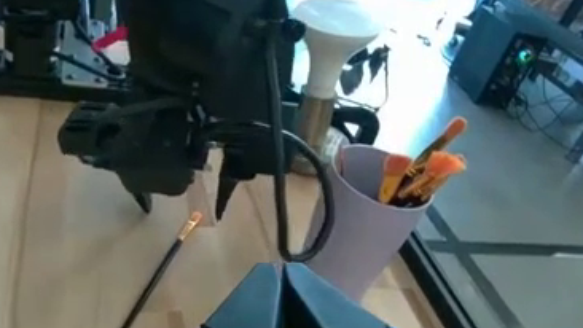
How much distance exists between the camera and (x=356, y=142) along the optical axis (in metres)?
0.679

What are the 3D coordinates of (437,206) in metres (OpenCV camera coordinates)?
(0.630, 0.188, 2.328)

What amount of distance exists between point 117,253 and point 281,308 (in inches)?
14.11

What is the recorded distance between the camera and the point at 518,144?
3164 mm

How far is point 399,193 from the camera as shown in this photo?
380 mm

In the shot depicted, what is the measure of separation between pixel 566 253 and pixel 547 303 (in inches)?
16.58

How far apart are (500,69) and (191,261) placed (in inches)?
132.71

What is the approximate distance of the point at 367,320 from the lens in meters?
0.077

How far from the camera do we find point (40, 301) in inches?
13.80

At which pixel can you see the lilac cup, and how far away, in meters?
[362,222], 0.360 meters

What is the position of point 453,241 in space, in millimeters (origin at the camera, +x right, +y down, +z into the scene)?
(645, 314, 2138)

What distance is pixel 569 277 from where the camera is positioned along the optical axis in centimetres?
216.1

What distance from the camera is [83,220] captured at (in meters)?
0.429

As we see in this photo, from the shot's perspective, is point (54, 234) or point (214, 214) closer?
point (54, 234)

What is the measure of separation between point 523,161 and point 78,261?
9.683ft

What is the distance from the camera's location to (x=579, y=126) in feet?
11.090

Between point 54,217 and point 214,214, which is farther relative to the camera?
point 214,214

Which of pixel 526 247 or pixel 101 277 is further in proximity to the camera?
pixel 526 247
